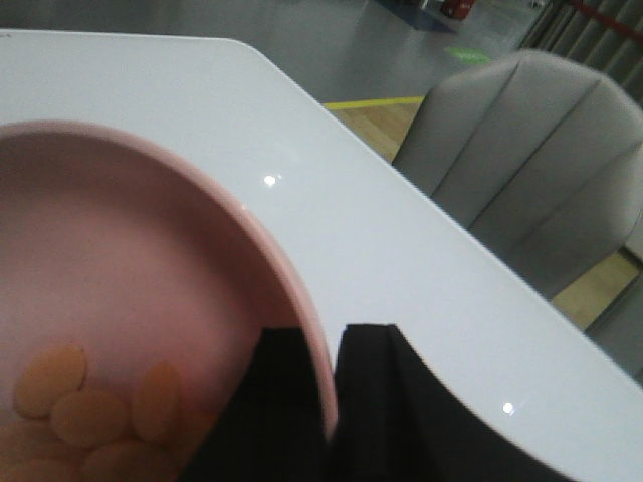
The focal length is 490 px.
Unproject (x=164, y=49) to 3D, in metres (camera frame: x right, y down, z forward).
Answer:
(-0.218, -0.254, 0.705)

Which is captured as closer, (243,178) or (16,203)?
(16,203)

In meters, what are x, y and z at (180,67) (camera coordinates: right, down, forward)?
(-0.190, -0.222, 0.685)

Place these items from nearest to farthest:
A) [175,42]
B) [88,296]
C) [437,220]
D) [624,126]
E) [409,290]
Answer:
1. [88,296]
2. [409,290]
3. [437,220]
4. [175,42]
5. [624,126]

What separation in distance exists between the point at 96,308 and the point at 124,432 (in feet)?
0.127

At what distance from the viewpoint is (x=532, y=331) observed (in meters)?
0.553

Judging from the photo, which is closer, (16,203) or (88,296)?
(16,203)

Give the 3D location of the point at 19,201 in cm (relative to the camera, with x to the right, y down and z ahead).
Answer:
(-7.7, -0.7, 12.8)

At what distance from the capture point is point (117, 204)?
13.8 centimetres

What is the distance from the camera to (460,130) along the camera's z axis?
103.6 cm

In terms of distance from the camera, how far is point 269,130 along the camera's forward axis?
65.7 cm

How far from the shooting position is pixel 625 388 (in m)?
0.544

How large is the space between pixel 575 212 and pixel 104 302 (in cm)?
95.4

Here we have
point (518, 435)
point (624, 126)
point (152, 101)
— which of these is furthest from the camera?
point (624, 126)

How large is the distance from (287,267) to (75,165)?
5.9cm

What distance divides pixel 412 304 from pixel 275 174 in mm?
220

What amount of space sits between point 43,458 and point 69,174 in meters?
0.088

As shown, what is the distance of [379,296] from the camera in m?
0.496

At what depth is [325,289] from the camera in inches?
18.63

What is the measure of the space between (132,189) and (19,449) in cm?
8.6

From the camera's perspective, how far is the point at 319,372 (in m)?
0.099

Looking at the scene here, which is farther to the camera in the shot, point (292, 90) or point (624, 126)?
point (624, 126)

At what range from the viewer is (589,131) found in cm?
95.8
